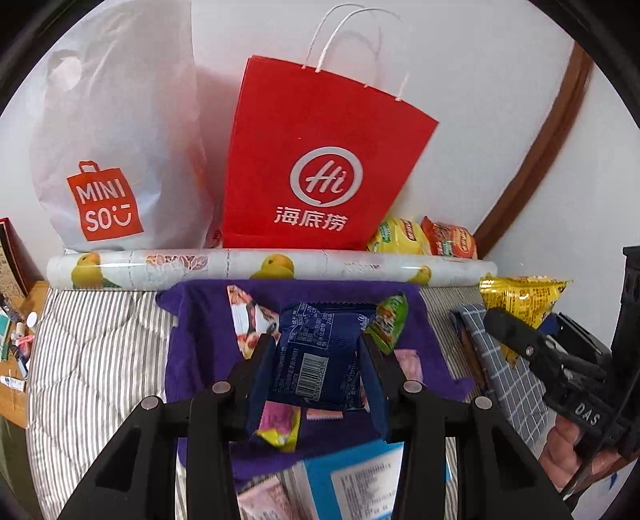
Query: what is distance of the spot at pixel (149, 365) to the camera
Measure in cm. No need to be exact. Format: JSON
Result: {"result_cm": 22}
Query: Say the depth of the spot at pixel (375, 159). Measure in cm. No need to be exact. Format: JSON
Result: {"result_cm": 26}
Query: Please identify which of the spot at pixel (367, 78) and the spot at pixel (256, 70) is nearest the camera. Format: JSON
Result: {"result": "spot at pixel (256, 70)"}
